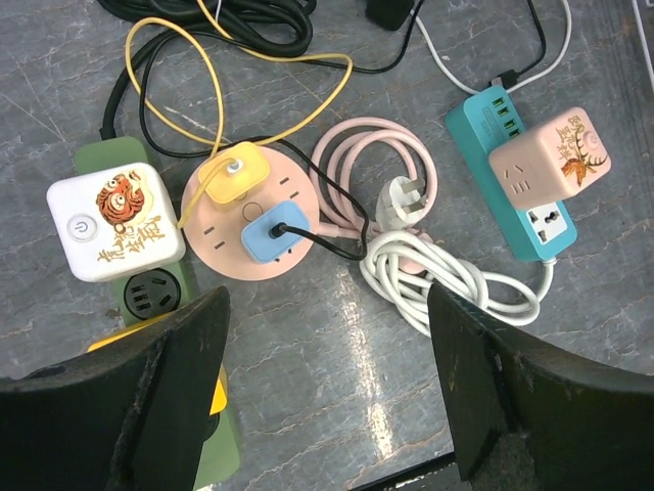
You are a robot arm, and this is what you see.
Is the horizontal gap from the teal power strip to the left edge bigger than half the image width?

yes

If a horizontal line swept down the image from its top edge, which would it touch first, the teal power strip or the plug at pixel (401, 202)?

the teal power strip

